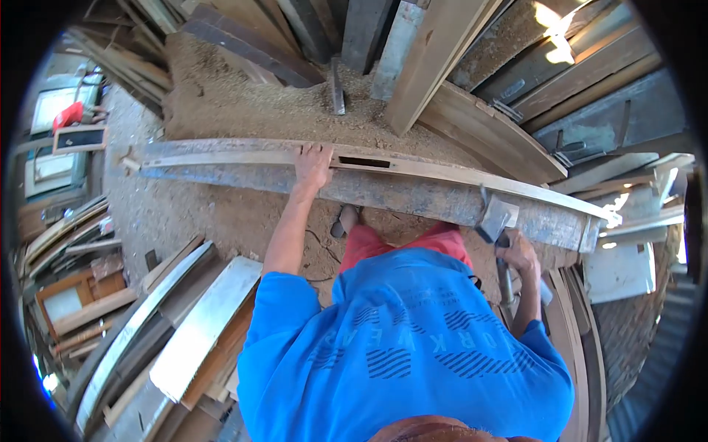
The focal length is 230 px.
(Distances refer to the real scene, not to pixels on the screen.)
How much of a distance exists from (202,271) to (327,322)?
5.104 feet

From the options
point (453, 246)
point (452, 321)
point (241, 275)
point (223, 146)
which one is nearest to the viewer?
point (452, 321)

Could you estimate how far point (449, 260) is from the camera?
21.65 inches

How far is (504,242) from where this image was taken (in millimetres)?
450

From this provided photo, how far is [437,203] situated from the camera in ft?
2.153

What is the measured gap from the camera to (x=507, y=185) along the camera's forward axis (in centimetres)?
49.0

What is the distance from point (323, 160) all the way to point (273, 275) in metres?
0.288

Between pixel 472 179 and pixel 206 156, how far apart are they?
794 mm

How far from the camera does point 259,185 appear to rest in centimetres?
71.1

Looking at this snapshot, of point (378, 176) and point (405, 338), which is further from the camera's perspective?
point (378, 176)

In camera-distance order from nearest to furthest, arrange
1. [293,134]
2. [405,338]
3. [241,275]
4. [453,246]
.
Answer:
[405,338] < [453,246] < [293,134] < [241,275]

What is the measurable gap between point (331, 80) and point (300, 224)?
822mm

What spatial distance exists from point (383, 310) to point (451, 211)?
463 millimetres

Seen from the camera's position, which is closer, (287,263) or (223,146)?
(287,263)

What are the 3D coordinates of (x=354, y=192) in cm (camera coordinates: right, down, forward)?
(0.0, -9.8, 67.6)

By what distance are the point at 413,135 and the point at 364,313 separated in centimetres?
96.8

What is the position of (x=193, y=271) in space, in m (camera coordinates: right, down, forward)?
(-1.202, 0.353, 1.368)

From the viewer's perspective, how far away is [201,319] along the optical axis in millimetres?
1007

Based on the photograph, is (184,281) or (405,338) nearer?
(405,338)

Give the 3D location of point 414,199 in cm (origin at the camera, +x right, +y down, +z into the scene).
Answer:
(18.0, -7.6, 66.0)

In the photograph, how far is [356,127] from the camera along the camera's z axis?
1032 millimetres

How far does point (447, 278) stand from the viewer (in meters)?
0.388

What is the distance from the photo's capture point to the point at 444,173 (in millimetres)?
530
